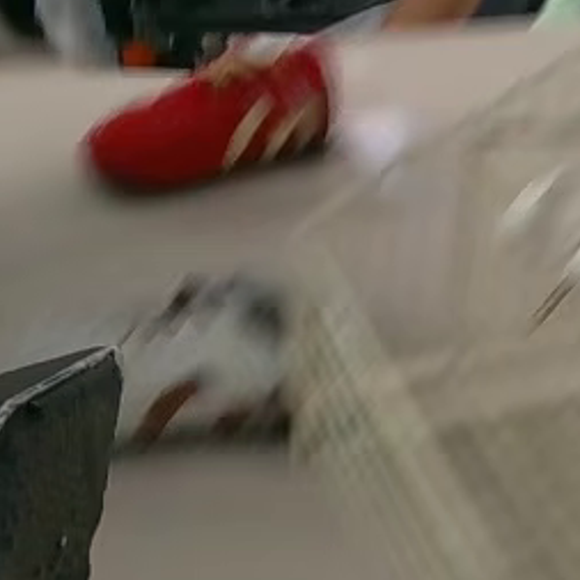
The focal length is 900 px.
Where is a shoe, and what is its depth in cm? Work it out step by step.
Location: (239, 115)
Opposite edges: (87, 156), (331, 93)
Size in pixels = sqrt((331 - 87)^2 + (156 - 93)^2) = 252 px
Real size ≈ 14.4 cm
Depth = focal length * real size / size in pixels = 900 * 14.4 / 252 = 51.4 cm
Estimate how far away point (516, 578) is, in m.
0.313
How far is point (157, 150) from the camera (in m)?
0.499
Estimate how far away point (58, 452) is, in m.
0.084
